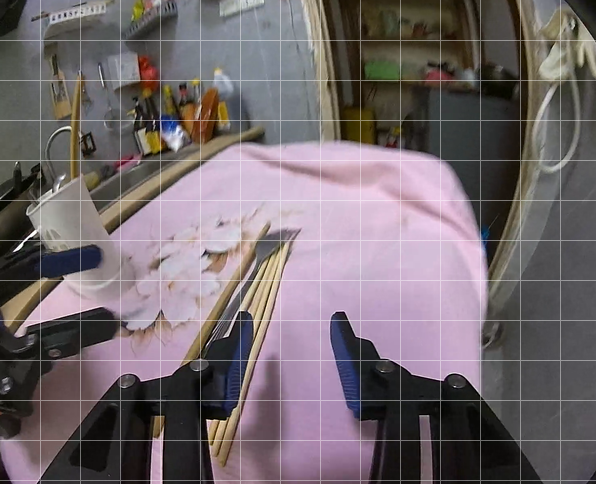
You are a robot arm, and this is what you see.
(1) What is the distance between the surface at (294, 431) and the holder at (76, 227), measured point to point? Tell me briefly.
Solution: Roughly 24.3cm in a straight line.
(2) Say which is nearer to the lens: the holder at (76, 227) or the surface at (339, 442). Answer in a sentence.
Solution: The surface at (339, 442) is nearer.
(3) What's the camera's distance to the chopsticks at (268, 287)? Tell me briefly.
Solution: Roughly 19.8cm from the viewpoint.
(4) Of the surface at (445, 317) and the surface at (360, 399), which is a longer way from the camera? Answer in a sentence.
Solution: The surface at (445, 317) is further away.
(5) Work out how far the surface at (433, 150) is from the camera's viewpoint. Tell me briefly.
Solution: About 94.6cm.
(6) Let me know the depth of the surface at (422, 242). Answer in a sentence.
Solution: I'd estimate 20.9cm.
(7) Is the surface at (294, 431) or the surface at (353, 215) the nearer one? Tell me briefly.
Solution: Closer: the surface at (294, 431)
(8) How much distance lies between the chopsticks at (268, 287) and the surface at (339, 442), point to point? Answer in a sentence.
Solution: The distance is about 13.0cm.
